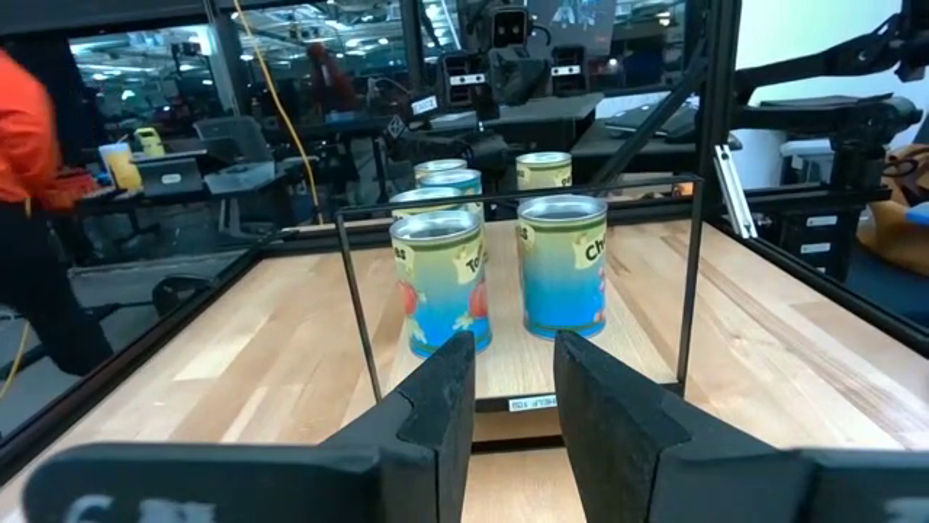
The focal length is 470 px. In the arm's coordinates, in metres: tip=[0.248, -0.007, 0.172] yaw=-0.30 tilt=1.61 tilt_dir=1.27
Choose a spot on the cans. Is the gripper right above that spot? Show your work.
Cans: at (443, 276)
Going straight down, the gripper lands: below the image
Error right in the image ≈ -0.034 m
Error up in the image ≈ 0.214 m
Image right, in the arm's axes = (cos(yaw), sin(yaw)) = (cos(-0.30), sin(-0.30)) = (0.955, -0.296)
Image up, in the arm's axes = (-sin(yaw), cos(yaw)) = (0.296, 0.955)
Move = error right * image right + error up * image up = -0.034 * (0.955, -0.296) + 0.214 * (0.296, 0.955) = (0.031, 0.214) m
New position = tip + move = (0.248, -0.007) + (0.031, 0.214) = (0.279, 0.207) m
Length of the move = sqrt(0.031^2 + 0.214^2) = 0.216 m
Lined up (within 0.02 m)? 0.216 >= 0.02, so no
